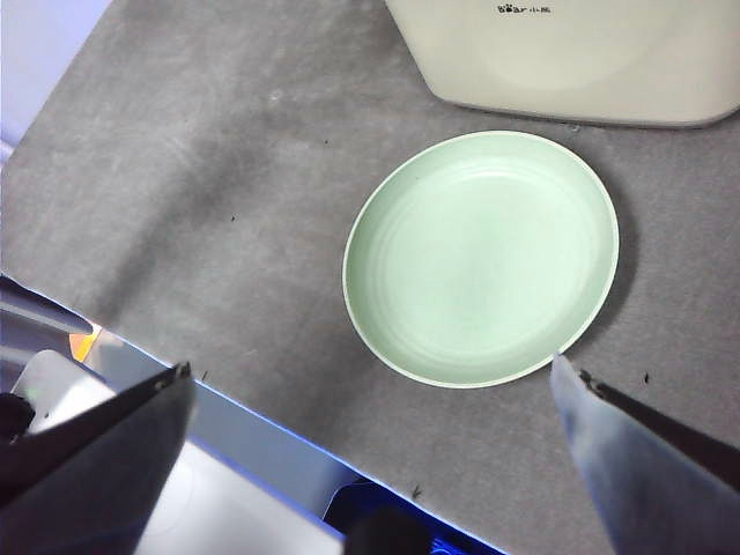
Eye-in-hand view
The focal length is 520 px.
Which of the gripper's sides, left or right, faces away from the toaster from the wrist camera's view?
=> left
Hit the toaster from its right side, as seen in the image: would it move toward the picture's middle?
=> yes
